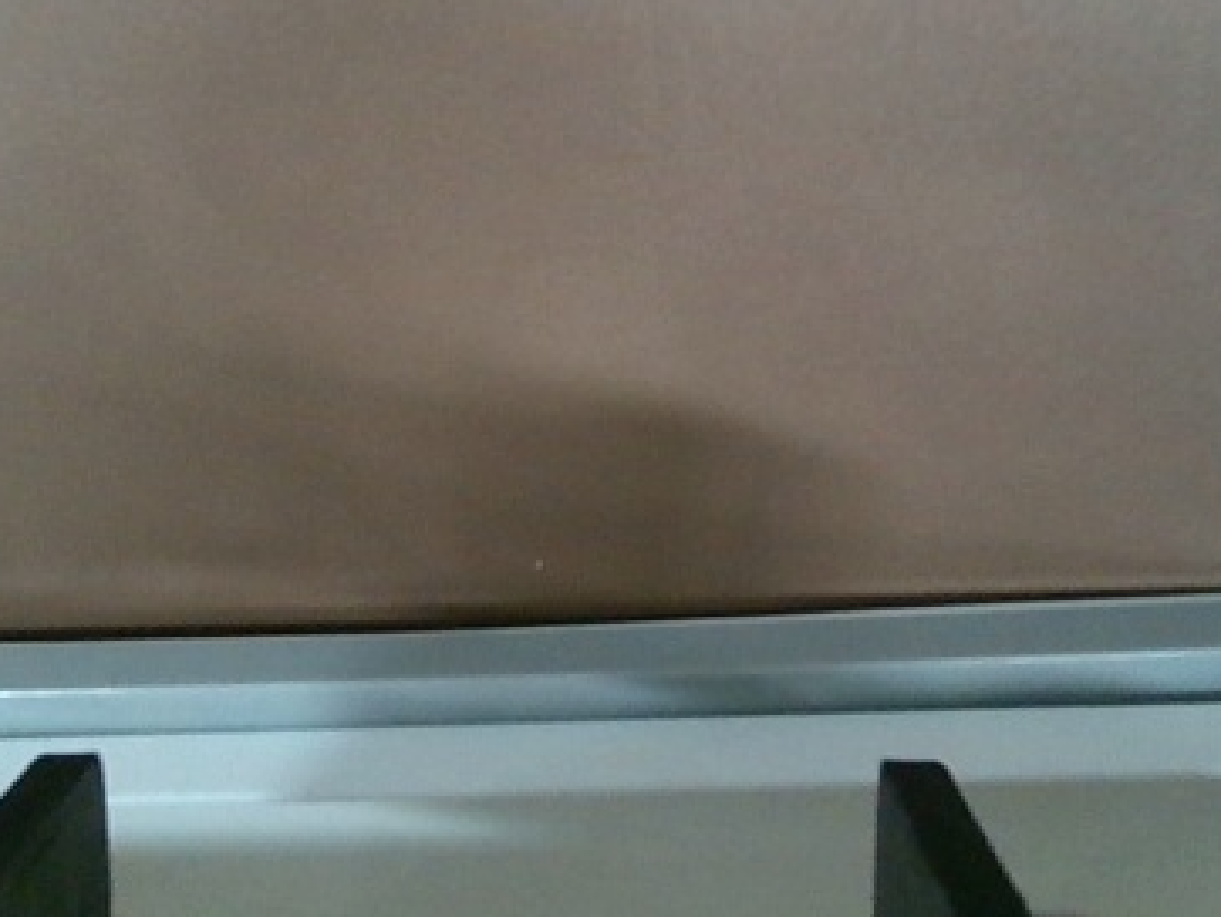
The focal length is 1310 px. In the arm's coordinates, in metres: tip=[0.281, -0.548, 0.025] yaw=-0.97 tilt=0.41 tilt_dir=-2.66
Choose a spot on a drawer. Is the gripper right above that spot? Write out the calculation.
Drawer: at (497, 662)
Going straight down, the gripper lands at: (503, 737)
Offset right in the image ≈ -0.002 m
Offset up in the image ≈ 0.005 m
Image right, in the arm's axes = (cos(yaw), sin(yaw)) = (cos(-0.97), sin(-0.97)) = (0.565, -0.825)
Image up, in the arm's axes = (-sin(yaw), cos(yaw)) = (0.825, 0.565)
Move = offset right * image right + offset up * image up = -0.002 * (0.565, -0.825) + 0.005 * (0.825, 0.565) = (0.003, 0.004) m
New position = tip + move = (0.281, -0.548) + (0.003, 0.004) = (0.284, -0.544) m
Length of the move = sqrt(0.003^2 + 0.004^2) = 0.005 m
Lined up (within 0.02 m)? 0.005 < 0.02, so yes
